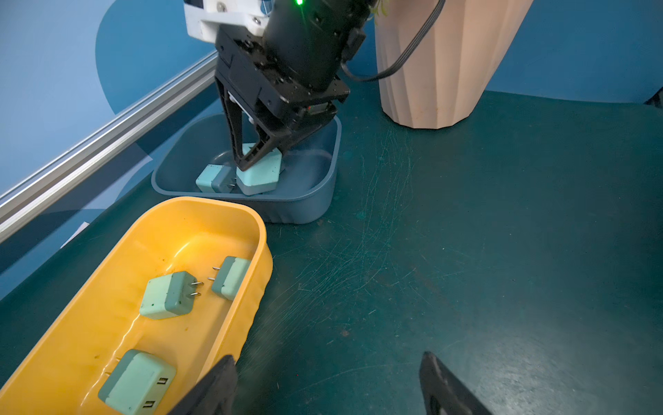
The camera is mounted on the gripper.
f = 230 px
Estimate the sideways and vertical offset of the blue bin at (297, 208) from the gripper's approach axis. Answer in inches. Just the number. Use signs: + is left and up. (+1.4, -0.9)
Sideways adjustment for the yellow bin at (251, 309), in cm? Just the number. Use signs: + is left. +7.2
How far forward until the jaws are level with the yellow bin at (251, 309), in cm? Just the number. 9.8
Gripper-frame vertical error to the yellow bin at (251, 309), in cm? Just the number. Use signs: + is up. -8.2
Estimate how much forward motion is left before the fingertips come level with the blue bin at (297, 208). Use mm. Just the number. 182
